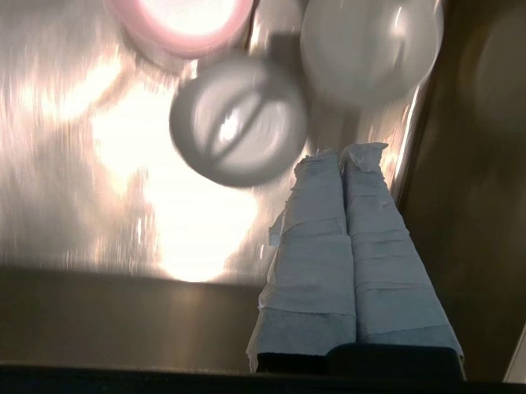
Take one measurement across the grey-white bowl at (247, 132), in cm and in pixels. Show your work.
Physical span ≈ 12.3 cm
Endpoints: (203, 71), (278, 174)
Apparent span = √((278 - 203)² + (174 - 71)²) = 127 px
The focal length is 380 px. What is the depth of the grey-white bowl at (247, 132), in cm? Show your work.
Distance = focal length × physical span / apparent span = 380 × 12.3 / 127 = 36.8 cm
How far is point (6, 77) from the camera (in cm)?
34.0
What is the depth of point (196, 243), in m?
0.394
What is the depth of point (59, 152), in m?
0.364
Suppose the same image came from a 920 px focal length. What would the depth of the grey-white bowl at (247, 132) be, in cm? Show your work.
Distance = focal length × physical span / apparent span = 920 × 12.3 / 127 = 89.1 cm
